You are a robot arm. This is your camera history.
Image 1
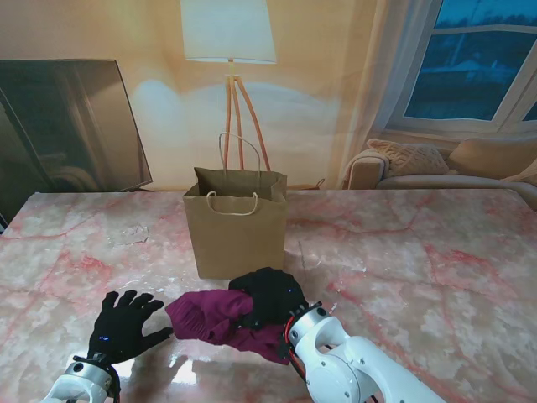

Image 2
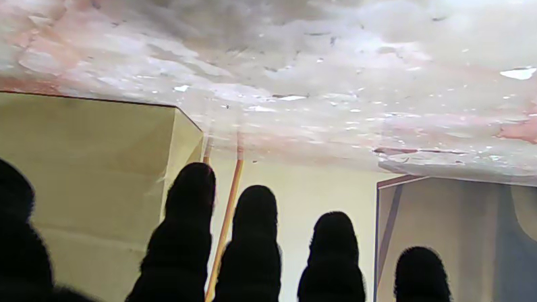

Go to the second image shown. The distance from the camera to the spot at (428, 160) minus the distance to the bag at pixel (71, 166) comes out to 15.8 centimeters.
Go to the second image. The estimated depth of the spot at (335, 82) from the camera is 20.9 centimeters.
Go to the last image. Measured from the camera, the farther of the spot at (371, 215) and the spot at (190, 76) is the spot at (371, 215).
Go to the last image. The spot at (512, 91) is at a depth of 20.4 centimeters.
